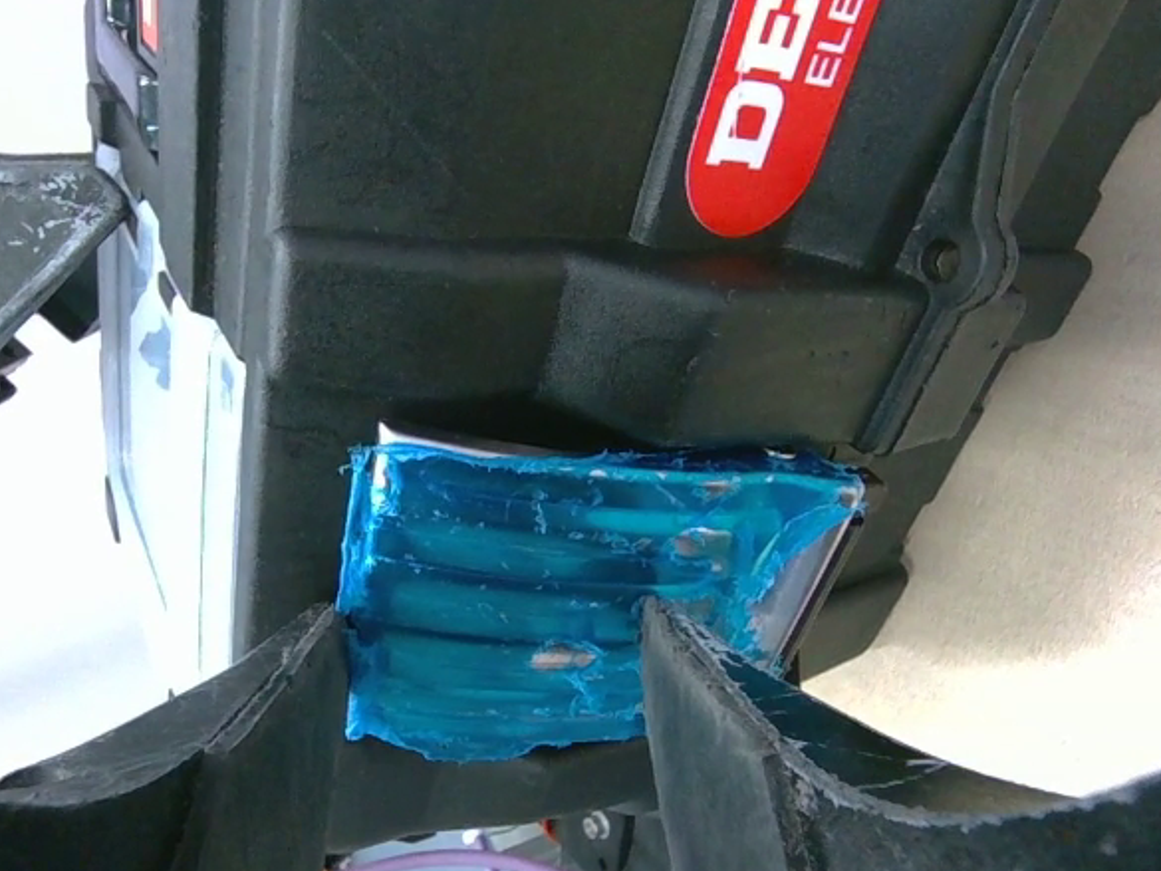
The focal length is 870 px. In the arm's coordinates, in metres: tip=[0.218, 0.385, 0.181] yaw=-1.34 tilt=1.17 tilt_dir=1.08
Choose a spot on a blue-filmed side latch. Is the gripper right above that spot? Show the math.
Blue-filmed side latch: pixel (507, 552)
Spot straight below the gripper: (497, 628)
Error right in the picture ≈ 0.009 m
Error up in the picture ≈ 0.015 m
Picture right, in the arm's axes = (cos(yaw), sin(yaw)) = (cos(-1.34), sin(-1.34)) = (0.229, -0.973)
Picture up, in the arm's axes = (-sin(yaw), cos(yaw)) = (0.973, 0.229)
Move = error right × picture right + error up × picture up = 0.009 × (0.229, -0.973) + 0.015 × (0.973, 0.229) = (0.017, -0.005) m
Goal = tip + move = (0.218, 0.385) + (0.017, -0.005) = (0.235, 0.380) m
Distance to move = √(0.017² + (-0.005)²) = 0.018 m
Lined up (within 0.02 m)? 0.018 < 0.02, so yes
